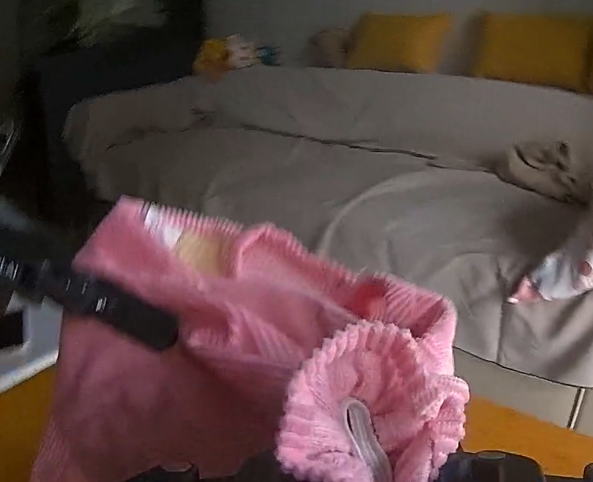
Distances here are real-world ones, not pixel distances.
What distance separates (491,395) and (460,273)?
25.1cm

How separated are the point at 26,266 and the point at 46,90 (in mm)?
2461

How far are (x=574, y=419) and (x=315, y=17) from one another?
6.435 feet

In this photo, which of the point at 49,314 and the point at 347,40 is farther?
the point at 347,40

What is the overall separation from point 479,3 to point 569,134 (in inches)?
25.76

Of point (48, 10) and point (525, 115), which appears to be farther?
point (48, 10)

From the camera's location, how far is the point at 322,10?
2145mm

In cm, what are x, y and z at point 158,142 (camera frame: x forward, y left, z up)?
(212.5, 58.9, 42.0)

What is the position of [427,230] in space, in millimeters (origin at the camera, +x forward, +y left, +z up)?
(1047, -269, 24)

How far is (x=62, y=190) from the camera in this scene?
92.49 inches

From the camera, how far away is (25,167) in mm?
2553

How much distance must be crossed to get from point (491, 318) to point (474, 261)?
0.369 ft

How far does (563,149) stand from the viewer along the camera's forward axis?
1190mm

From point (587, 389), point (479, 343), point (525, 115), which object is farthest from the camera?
point (525, 115)

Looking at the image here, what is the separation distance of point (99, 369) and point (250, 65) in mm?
2350

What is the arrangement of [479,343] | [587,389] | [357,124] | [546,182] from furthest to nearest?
[357,124]
[546,182]
[479,343]
[587,389]

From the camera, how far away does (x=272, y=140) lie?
190.7 cm

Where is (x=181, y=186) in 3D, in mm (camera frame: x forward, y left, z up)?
(1664, 379, 183)

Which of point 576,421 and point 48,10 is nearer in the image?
point 576,421

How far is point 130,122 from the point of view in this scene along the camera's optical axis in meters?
2.332

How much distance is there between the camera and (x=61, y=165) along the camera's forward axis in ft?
7.680

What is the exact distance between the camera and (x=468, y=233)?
1.007m

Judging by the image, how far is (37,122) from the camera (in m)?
2.362
